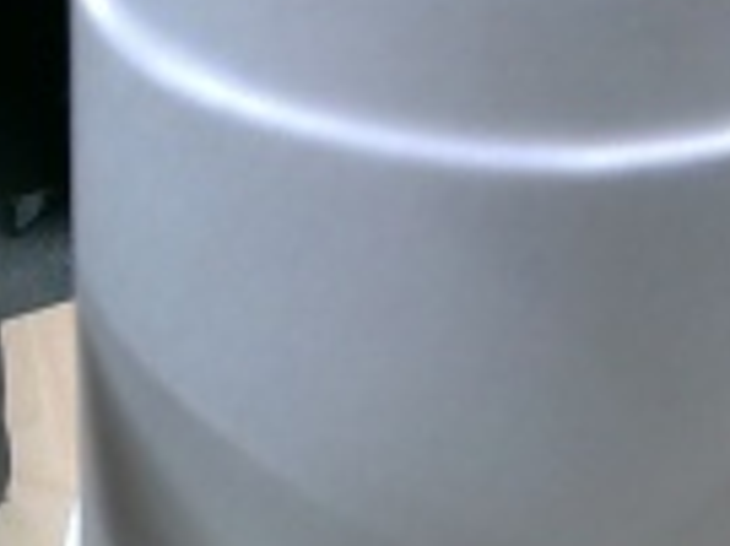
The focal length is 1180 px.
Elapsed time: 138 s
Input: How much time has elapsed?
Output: 138 s
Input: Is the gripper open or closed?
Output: Can't tell from this view.
Input: What's the camera depth reading for the point at 483,251? In inches, please. A rough figure will do.
Output: It's 3 inches away.
Input: What's the straight distance from the spot at pixel 554,537 over to the point at 483,251? In inches, please. A rough figure will do.
Output: That's roughly 1 inch.
Input: How far apart, point to point, are the spot at pixel 559,100 and the spot at pixel 354,370? In inches, please. A rough figure will do.
Output: They're about 1 inch apart.
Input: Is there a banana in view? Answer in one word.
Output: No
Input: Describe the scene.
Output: A smooth, rounded grey surface fills most of the view, with a bright curved highlight running across its upper part. At the left edge there is a dark area above a light tan surface. The image is blurry and very close up.
Input: depth from camera for the spot at pixel 554,537
In inches, please. A rough figure will do.
Output: Close to 4 inches.
